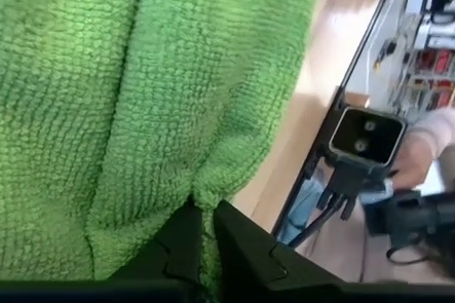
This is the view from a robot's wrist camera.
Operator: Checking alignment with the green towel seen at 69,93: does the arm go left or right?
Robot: left
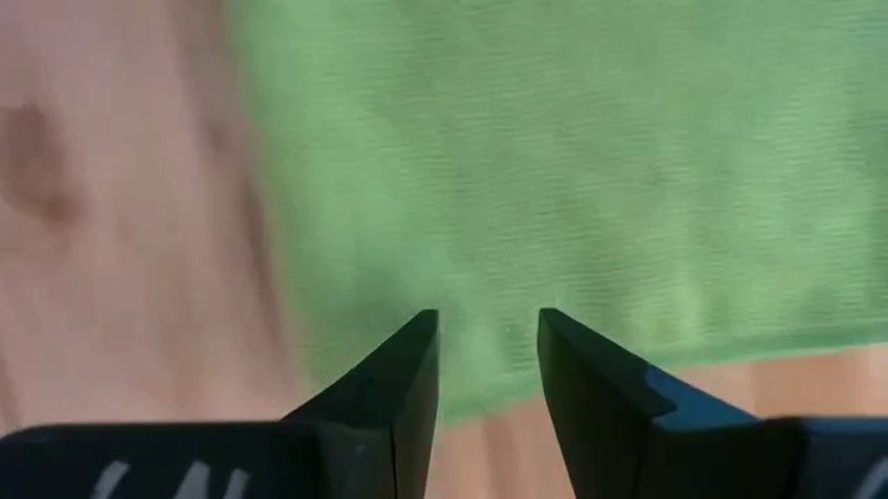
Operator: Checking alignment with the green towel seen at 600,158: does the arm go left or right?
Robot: right
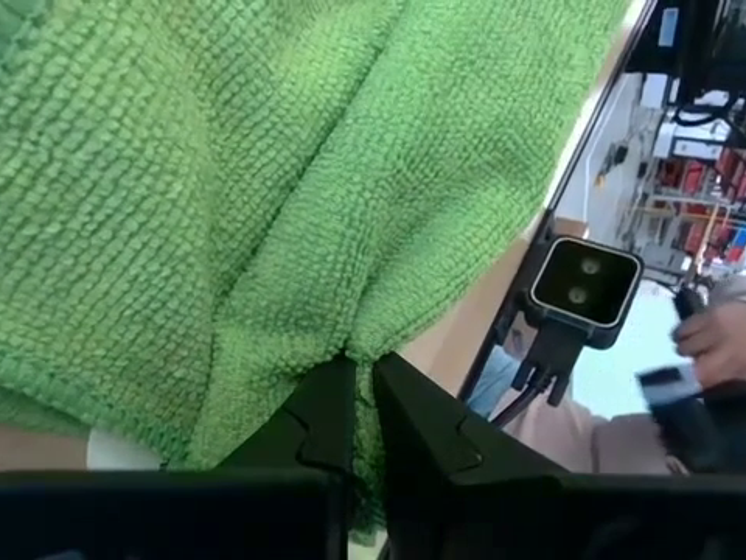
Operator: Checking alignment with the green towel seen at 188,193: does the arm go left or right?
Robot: left
